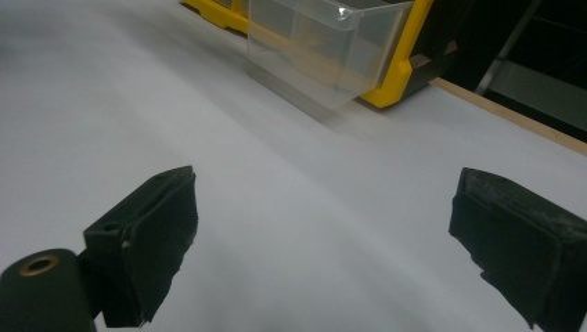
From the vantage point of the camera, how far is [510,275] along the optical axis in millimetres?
67

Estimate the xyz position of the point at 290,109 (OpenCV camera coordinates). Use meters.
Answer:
(-0.003, -0.053, 0.288)

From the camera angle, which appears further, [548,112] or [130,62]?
[548,112]

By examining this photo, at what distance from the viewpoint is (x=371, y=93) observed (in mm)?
300

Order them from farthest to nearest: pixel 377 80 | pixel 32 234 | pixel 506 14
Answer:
pixel 506 14, pixel 377 80, pixel 32 234

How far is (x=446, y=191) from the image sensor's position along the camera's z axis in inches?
9.21

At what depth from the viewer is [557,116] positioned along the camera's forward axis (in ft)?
4.440

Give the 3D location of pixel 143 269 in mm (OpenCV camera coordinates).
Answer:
(-33, 23, 66)

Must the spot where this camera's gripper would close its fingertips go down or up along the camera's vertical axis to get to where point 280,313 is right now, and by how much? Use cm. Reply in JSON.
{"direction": "down", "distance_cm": 6.4}

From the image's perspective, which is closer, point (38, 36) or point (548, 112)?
point (38, 36)

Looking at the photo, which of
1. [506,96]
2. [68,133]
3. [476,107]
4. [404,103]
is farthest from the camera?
[506,96]

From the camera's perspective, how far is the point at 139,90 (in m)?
0.269

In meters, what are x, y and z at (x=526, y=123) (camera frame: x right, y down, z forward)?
(0.288, -0.051, 0.368)

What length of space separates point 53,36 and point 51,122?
0.167 meters

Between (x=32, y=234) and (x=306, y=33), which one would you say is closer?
(x=32, y=234)

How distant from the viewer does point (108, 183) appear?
7.29 inches

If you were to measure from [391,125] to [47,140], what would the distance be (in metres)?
0.282

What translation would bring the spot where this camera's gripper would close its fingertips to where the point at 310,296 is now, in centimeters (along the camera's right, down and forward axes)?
(0.0, 6.0, 4.0)

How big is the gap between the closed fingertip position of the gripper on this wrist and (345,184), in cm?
11.3

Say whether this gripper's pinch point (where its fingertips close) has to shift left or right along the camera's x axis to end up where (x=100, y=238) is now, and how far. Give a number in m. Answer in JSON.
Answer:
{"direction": "left", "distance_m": 0.048}

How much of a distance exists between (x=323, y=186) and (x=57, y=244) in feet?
0.516

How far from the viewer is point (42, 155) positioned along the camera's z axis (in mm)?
193

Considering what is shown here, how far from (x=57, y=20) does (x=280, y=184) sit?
1.171ft

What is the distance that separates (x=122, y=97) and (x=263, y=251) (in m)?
0.190

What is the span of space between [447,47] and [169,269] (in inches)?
14.39

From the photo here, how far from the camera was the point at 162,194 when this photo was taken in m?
0.074

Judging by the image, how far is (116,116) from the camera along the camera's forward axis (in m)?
0.236
